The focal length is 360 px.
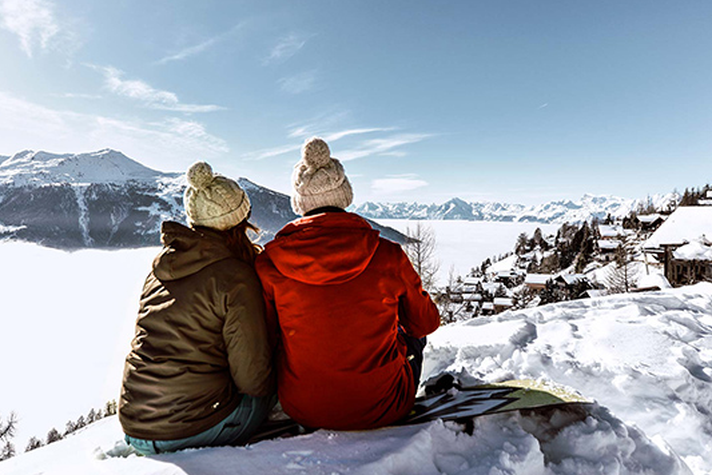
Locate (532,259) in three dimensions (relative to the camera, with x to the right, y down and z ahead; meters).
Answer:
(37.83, 4.80, 74.71)

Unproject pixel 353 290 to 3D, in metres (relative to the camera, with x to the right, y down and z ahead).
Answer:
(-0.01, 0.27, 1.84)

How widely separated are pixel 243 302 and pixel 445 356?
2635 millimetres

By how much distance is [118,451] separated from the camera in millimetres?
2102

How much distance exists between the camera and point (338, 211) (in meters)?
2.03

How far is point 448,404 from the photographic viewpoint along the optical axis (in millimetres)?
2328

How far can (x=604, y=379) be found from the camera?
2959mm

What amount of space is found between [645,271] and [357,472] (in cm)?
3215

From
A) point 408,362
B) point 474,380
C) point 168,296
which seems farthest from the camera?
point 474,380

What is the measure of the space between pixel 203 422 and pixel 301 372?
588 millimetres

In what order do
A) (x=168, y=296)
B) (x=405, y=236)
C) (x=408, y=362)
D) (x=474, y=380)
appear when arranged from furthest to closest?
1. (x=405, y=236)
2. (x=474, y=380)
3. (x=408, y=362)
4. (x=168, y=296)

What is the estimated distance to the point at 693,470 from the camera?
209 centimetres

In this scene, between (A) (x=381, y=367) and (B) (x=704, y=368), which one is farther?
(B) (x=704, y=368)

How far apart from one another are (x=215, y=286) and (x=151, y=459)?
861 millimetres

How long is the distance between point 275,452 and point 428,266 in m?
22.7

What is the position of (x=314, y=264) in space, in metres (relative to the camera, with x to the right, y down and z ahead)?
(-0.20, 0.13, 1.75)

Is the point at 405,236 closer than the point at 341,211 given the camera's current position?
No

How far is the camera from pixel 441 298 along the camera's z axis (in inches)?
928

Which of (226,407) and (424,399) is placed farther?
(424,399)

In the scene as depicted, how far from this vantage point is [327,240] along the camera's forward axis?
1.75 metres

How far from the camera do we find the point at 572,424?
2.12m

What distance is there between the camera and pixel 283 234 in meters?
1.91

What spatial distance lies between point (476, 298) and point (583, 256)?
2205cm
